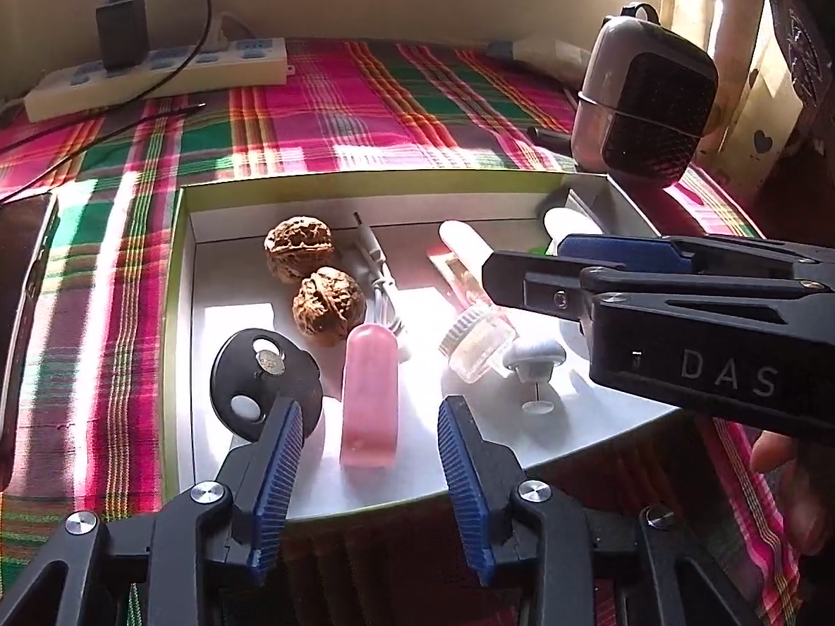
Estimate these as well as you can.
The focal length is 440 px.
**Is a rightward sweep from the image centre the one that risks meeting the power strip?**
No.

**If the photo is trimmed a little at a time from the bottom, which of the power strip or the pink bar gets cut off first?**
The pink bar.

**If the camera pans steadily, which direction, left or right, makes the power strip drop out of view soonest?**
Right.

